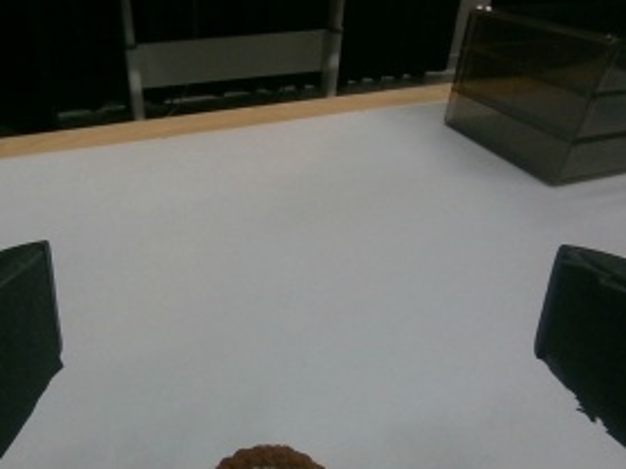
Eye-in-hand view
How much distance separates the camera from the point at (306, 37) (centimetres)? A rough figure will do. The point at (306, 37) sits about 188 cm away.
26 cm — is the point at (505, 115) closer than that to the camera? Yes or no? No.
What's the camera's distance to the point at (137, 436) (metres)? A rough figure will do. Approximately 0.19 m.
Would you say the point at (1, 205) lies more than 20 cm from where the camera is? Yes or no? Yes.
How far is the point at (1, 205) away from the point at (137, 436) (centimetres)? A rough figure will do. I'd say 22 cm.
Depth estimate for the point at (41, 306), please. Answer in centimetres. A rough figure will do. The depth is 7 cm.
